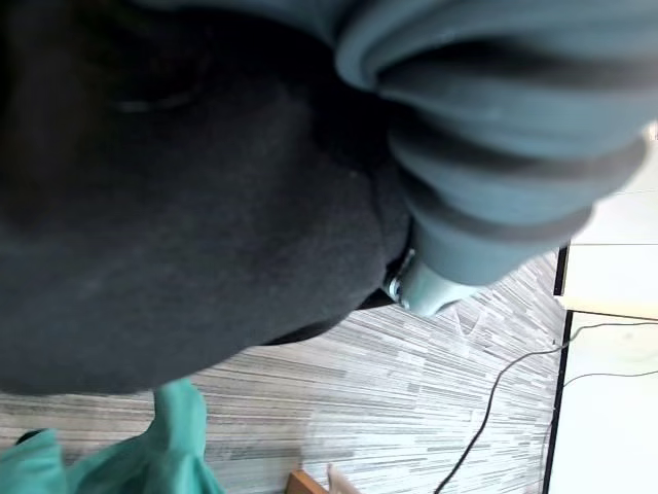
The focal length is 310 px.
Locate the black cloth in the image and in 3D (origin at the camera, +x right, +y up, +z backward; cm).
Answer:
(184,206), at (-4.5, 1.5, -9.2)

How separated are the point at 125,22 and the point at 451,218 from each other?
0.342 ft

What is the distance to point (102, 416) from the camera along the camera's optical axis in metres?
0.525

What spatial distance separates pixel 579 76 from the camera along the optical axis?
0.175 ft

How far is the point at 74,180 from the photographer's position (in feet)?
0.271

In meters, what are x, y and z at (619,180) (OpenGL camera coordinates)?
(0.065, 0.018, -0.072)

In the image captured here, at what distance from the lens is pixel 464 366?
1.257m

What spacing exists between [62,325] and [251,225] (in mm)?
63

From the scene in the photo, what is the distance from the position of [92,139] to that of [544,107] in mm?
108

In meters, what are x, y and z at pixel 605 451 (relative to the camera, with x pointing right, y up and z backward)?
(1.686, -1.226, -1.944)

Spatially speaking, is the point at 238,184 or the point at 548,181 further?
the point at 238,184

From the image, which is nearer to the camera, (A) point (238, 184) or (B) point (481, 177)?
(B) point (481, 177)

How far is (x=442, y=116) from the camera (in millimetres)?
69

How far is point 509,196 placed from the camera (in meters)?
0.072

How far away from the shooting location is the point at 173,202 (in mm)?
91

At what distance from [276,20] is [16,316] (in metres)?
0.113

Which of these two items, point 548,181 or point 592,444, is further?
point 592,444

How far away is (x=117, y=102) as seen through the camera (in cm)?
8.6
